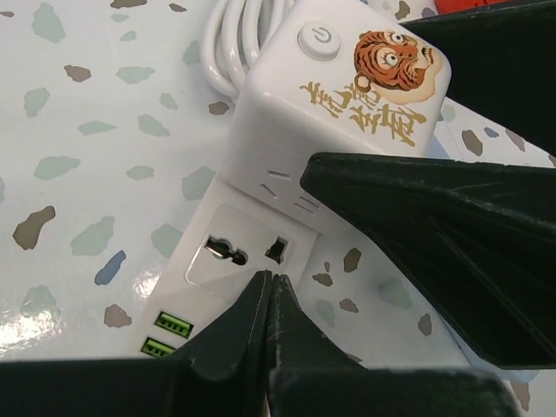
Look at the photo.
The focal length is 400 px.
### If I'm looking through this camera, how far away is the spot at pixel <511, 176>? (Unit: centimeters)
around 7.9 centimeters

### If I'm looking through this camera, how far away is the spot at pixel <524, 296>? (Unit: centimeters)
around 9.2 centimeters

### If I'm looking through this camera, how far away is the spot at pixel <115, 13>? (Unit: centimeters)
around 20.5 centimeters

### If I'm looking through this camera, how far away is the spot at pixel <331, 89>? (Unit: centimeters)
around 11.2 centimeters

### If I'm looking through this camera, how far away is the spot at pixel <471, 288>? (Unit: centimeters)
around 10.8 centimeters

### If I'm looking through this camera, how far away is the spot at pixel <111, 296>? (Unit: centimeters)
around 16.3 centimeters

